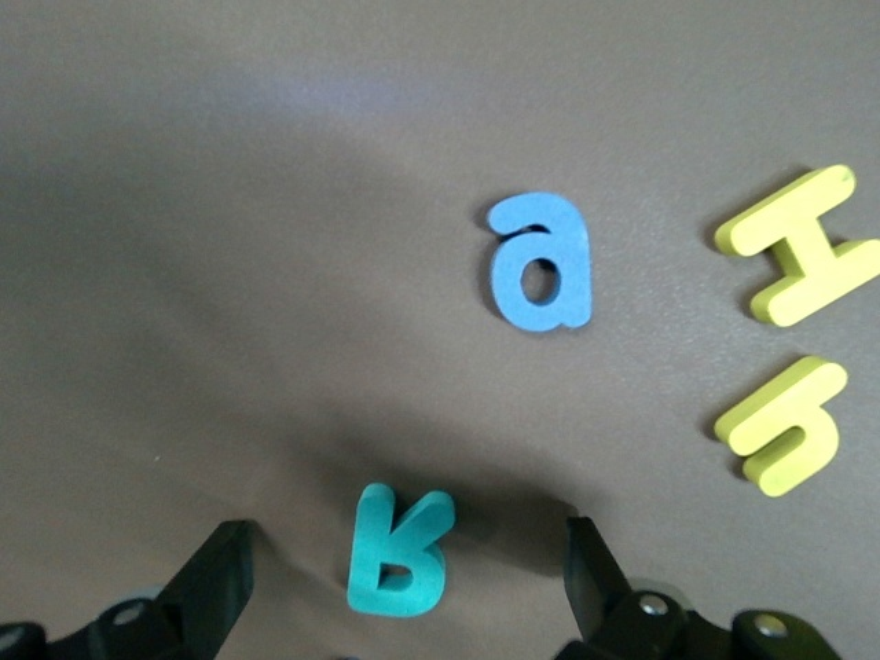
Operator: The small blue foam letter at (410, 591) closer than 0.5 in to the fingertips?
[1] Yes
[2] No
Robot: [2]
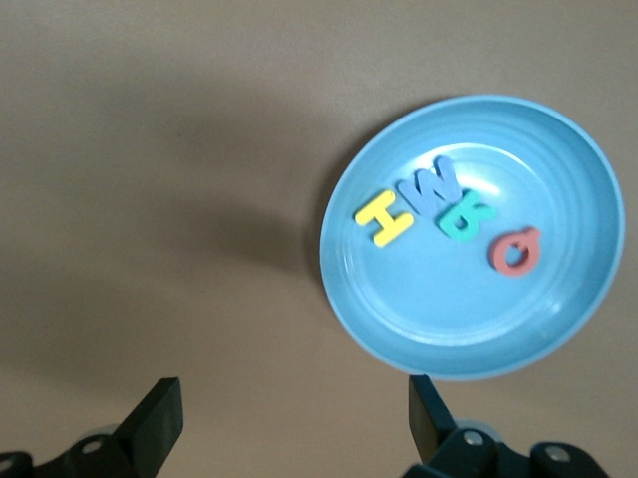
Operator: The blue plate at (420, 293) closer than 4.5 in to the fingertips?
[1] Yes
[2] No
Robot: [2]
